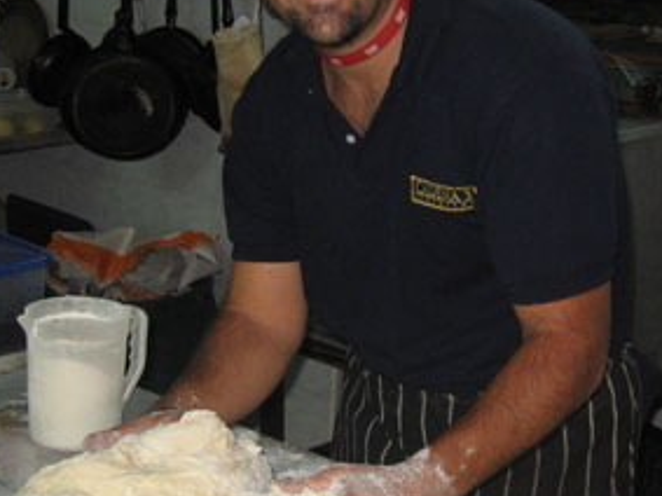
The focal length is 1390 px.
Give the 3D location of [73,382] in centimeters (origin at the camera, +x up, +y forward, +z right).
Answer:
(-18, 183, -34)

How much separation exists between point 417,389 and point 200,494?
548 mm

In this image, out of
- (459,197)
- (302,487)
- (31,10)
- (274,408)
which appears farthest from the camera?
(31,10)

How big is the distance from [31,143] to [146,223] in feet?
1.39

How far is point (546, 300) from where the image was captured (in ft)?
5.47

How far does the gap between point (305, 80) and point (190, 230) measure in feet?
7.34

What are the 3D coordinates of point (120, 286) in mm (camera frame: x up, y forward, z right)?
(-102, 3694, -560)

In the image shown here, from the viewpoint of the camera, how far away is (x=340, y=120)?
1.87m

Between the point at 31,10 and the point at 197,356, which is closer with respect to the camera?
the point at 197,356

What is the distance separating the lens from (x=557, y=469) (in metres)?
1.98

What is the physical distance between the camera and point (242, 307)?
6.56ft

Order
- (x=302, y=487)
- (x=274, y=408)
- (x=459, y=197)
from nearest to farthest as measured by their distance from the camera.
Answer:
(x=302, y=487)
(x=459, y=197)
(x=274, y=408)

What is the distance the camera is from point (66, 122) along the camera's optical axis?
3.85m

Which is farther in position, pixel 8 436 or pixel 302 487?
pixel 8 436

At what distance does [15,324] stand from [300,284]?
0.51 meters

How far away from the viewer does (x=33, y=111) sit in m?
4.13

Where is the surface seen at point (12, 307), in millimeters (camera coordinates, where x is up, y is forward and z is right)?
(-95, 2223, -510)

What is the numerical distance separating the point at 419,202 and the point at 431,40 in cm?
21

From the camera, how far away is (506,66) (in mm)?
1712

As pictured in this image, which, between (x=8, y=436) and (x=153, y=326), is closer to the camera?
(x=8, y=436)

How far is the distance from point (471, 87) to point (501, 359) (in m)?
0.38

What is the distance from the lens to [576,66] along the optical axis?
1.73m

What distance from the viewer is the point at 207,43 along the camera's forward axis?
3.81 meters
